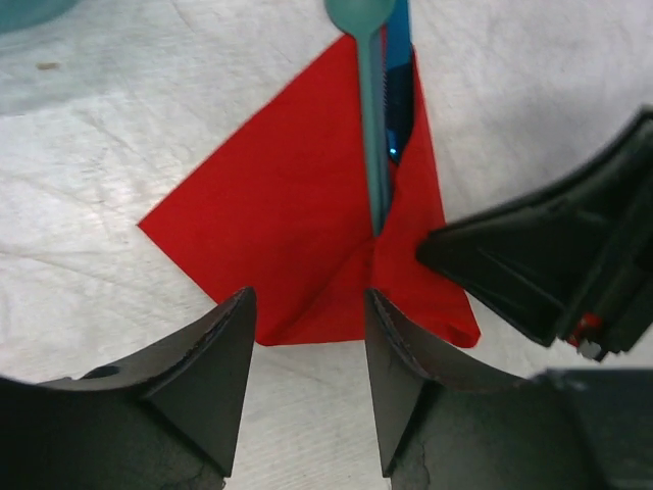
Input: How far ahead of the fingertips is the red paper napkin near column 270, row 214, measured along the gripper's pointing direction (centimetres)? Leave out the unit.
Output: 8.8
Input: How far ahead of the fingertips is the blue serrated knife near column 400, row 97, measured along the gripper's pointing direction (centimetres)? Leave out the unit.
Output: 15.2
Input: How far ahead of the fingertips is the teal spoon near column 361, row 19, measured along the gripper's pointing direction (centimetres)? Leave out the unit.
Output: 18.1
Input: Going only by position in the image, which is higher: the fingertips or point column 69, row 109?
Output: Point column 69, row 109
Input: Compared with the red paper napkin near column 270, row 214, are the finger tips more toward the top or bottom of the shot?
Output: Bottom
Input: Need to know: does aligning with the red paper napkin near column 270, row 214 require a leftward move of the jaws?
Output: Yes
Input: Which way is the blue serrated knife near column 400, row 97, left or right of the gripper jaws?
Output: right
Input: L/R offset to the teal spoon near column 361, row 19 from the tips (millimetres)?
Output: 25 right
